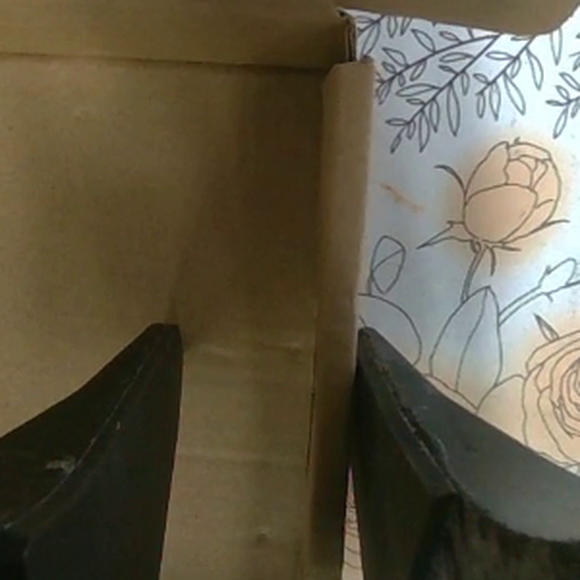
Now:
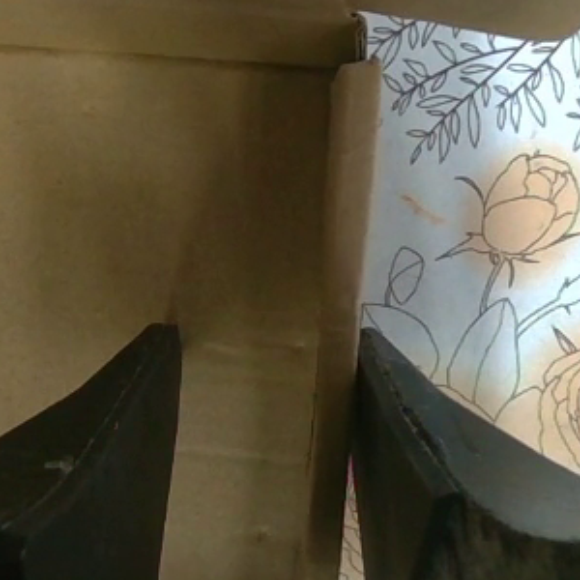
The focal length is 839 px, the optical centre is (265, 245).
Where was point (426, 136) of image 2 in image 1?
[406, 125]
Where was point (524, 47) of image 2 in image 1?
[503, 35]
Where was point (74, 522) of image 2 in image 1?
on the gripper
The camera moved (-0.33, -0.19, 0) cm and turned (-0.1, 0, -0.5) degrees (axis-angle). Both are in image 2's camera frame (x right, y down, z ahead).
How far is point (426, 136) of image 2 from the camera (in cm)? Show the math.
In image 1: (406, 125)
Lens distortion: small
Without the rotation = (406, 125) rotated by (0.1, 0, 0.5) degrees = (407, 125)
Disparity in x = 407 - 426 = -19 px
Pixels from centre = 407 - 265 = 142 px
Depth = (focal length * move right - pixels from centre * move ahead) / disparity = (839 * (-0.33) - 142 * 0) / (-19) = (-276.87 - 0) / (-19) = -276.87 / (-19) = 14.6 cm
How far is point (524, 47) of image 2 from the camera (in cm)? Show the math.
In image 1: (503, 35)
Lens distortion: small
Without the rotation = (503, 35) rotated by (0.1, 0, 0.5) degrees = (505, 36)
Disparity in x = 505 - 524 = -19 px
Pixels from centre = 505 - 265 = 240 px
Depth = (focal length * move right - pixels from centre * move ahead) / disparity = (839 * (-0.33) - 240 * 0) / (-19) = (-276.87 - 0) / (-19) = -276.87 / (-19) = 14.6 cm
